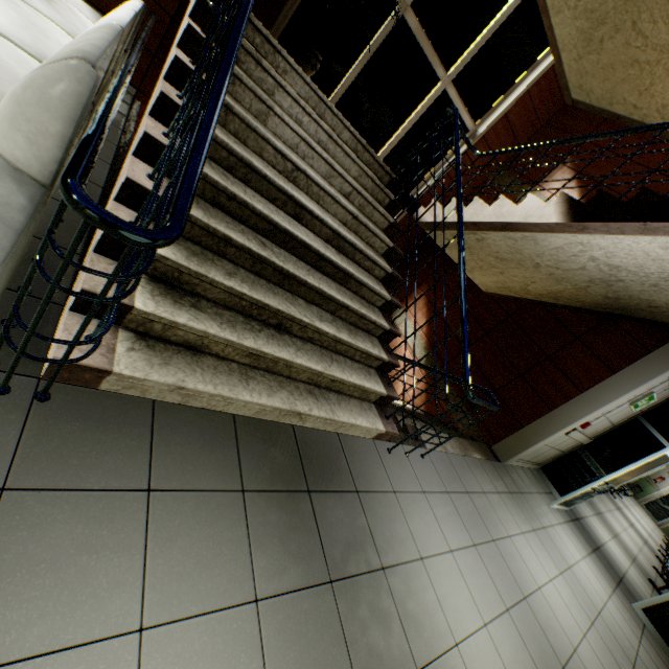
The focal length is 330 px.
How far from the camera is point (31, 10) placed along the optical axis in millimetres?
2561

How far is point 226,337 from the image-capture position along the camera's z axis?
2.06 metres

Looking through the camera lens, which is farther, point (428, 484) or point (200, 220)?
point (428, 484)

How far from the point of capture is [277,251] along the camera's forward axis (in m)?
2.63

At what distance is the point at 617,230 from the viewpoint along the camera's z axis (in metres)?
3.17

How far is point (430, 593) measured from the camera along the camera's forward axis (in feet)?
7.73

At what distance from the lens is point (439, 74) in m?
5.82

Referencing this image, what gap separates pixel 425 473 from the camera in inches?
136

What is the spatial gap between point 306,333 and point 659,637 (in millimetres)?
7269

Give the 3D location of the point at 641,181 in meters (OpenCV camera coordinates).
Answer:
(2.86, -1.43, 3.12)

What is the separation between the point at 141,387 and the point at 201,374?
312mm

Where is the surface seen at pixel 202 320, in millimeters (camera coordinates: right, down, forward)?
(-794, -85, 2008)

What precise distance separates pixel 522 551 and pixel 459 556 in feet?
5.03

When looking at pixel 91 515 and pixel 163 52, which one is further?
pixel 163 52

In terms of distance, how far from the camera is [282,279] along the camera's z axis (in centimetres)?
261

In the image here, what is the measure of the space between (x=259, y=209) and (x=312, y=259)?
2.13 ft

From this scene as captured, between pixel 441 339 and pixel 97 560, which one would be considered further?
pixel 441 339

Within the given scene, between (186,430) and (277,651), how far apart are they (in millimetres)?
1105

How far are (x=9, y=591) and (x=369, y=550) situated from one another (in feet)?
5.99

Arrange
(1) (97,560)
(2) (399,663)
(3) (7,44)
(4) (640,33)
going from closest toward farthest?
(1) (97,560) < (2) (399,663) < (3) (7,44) < (4) (640,33)

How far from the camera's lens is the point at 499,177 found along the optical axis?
285 inches

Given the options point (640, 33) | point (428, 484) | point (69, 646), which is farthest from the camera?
point (640, 33)

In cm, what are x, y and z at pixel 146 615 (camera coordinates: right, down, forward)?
(-70, 104, 125)
